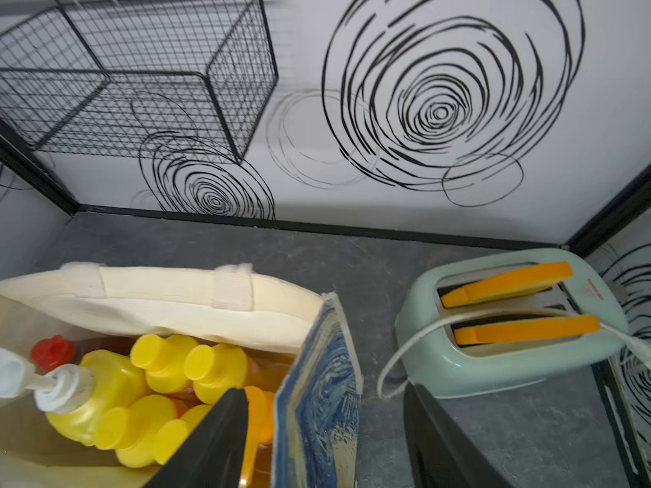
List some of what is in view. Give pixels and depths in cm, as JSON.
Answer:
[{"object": "mint toaster", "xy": [508, 367], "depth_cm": 28.5}]

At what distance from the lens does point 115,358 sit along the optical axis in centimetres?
27.0

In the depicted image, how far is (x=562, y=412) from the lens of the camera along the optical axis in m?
0.390

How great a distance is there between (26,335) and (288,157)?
0.409 m

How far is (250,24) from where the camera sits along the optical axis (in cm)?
32.9

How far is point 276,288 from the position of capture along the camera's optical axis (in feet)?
0.744

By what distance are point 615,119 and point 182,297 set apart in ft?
1.805

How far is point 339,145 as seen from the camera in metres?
0.471

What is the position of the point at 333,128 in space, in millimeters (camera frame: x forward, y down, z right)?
(448, -177, 13)

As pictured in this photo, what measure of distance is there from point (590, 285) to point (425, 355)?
0.203m

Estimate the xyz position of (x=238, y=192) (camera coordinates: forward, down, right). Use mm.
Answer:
(617, -108, -197)

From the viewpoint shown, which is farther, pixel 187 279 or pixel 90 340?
pixel 90 340

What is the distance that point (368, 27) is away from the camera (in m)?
0.328

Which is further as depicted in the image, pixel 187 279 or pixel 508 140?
pixel 508 140

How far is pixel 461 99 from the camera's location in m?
0.372

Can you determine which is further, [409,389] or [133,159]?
[133,159]

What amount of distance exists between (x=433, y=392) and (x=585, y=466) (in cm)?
20.2

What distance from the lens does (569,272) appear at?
0.252 metres
